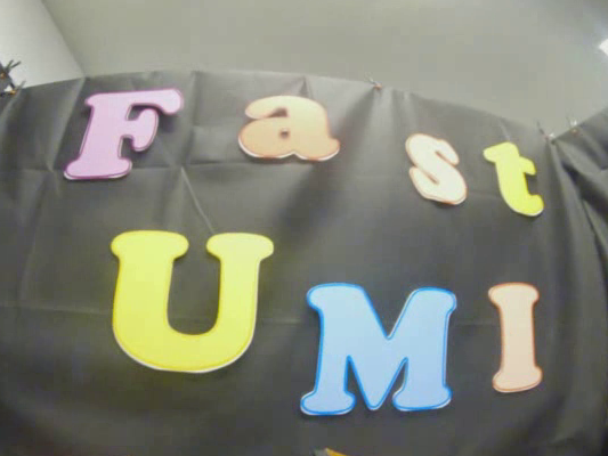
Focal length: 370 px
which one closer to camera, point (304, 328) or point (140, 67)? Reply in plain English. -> That would be point (304, 328).
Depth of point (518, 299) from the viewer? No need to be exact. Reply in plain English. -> Somewhere near 87 centimetres.
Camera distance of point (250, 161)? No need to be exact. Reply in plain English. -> 90 centimetres or so.
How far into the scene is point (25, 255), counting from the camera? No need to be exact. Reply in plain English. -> Somewhere near 68 centimetres.
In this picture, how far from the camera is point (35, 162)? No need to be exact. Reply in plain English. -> 79 centimetres.
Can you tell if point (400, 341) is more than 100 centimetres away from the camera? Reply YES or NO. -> NO
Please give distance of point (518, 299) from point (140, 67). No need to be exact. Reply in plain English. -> I get 269 centimetres.
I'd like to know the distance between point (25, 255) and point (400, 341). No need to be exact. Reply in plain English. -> That's roughly 91 centimetres.
